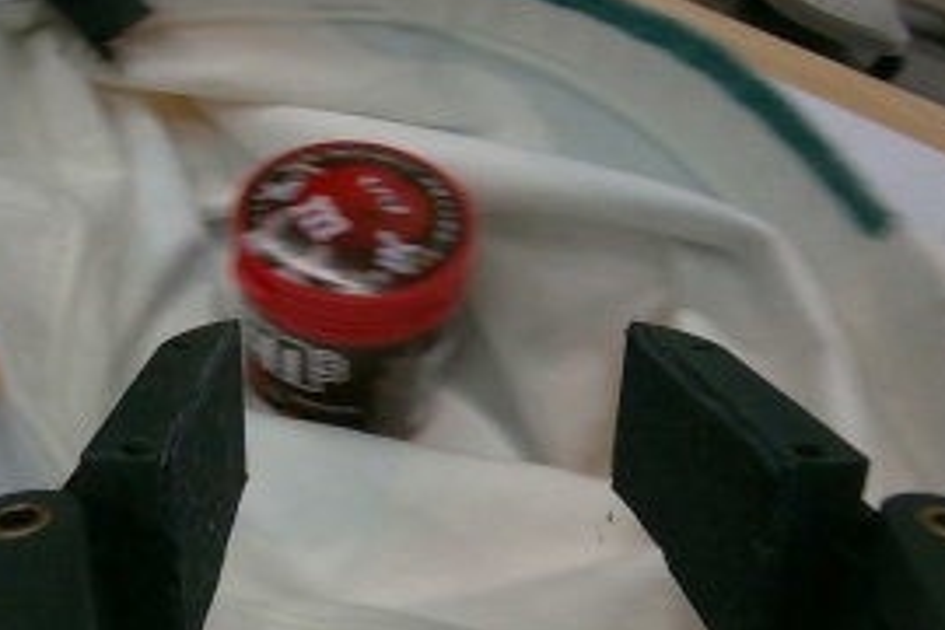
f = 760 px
Query: Along the viewing direction, how far away is the red-lidded jar? Roughly is fine. Reply in plain English.
Result: 18 centimetres.
Query: How wide is the red-lidded jar where the fingers would close on it? Roughly is fine. Reply in plain English.
Result: Looks like 6 centimetres.
